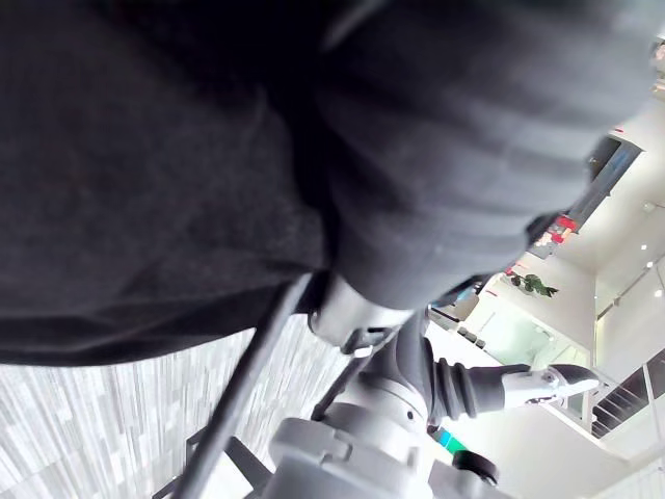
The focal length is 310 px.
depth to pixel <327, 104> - 7.4 centimetres
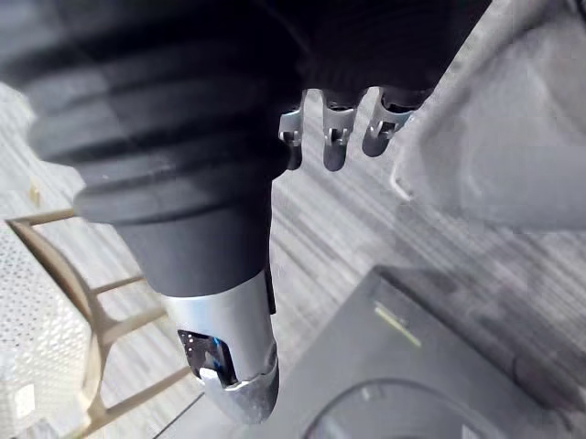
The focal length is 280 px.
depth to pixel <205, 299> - 6.1 centimetres
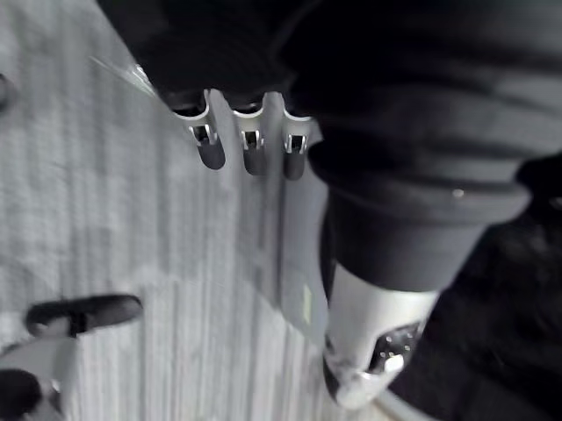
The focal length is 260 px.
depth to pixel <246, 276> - 72.4 centimetres
